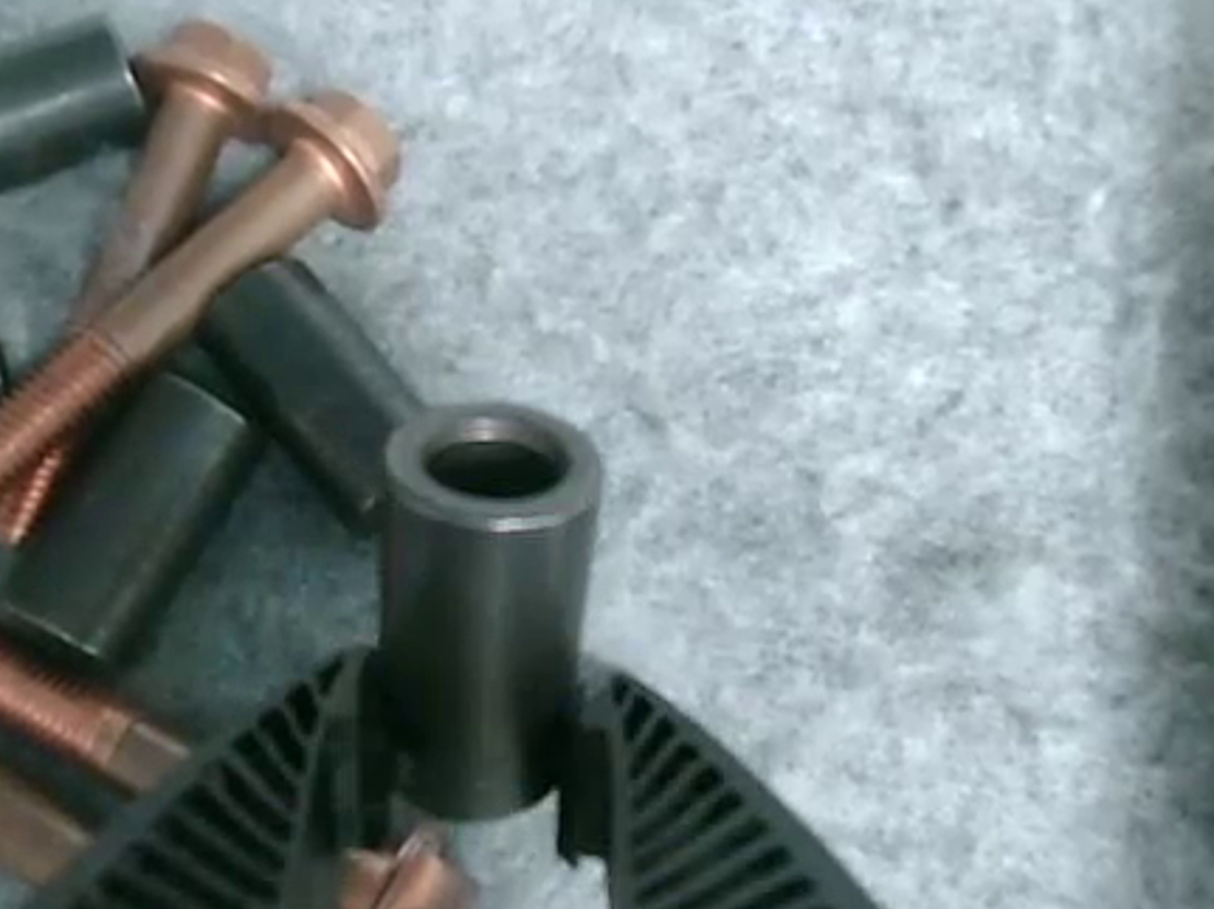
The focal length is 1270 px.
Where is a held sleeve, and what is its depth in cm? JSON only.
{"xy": [485, 595], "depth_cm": 10.7}
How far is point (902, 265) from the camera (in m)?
0.179
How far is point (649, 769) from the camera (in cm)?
10.9
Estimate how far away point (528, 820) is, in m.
0.154
